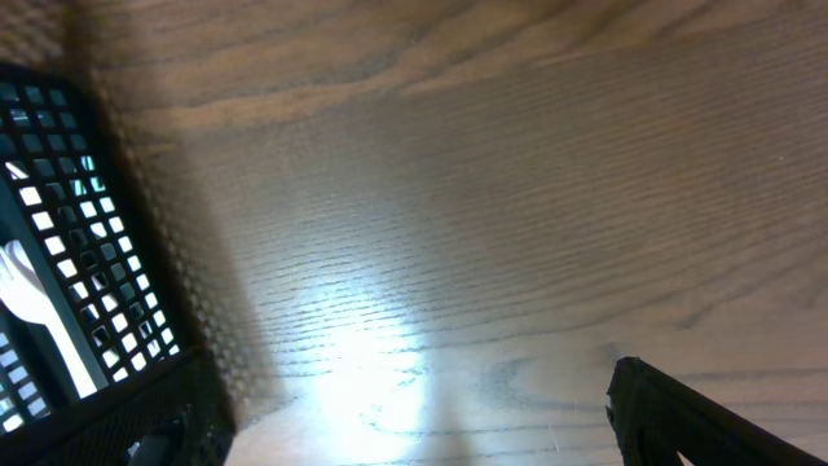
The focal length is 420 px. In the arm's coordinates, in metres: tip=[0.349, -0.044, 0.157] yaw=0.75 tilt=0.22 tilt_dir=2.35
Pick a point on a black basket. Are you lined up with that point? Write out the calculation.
Black basket: pixel (70, 214)
Spot straight below the gripper: (413, 230)
Offset right in the picture ≈ -0.172 m
Offset up in the picture ≈ 0.018 m
Picture right, in the arm's axes = (cos(yaw), sin(yaw)) = (cos(0.75), sin(0.75)) = (0.732, 0.682)
Picture up, in the arm's axes = (-sin(yaw), cos(yaw)) = (-0.682, 0.732)
Move = offset right × picture right + offset up × picture up = -0.172 × (0.732, 0.682) + 0.018 × (-0.682, 0.732) = (-0.138, -0.104) m
New position = tip + move = (0.349, -0.044) + (-0.138, -0.104) = (0.211, -0.148) m
Distance to move = √((-0.138)² + (-0.104)²) = 0.173 m
Lined up (within 0.02 m)? 0.173 ≥ 0.02, so no
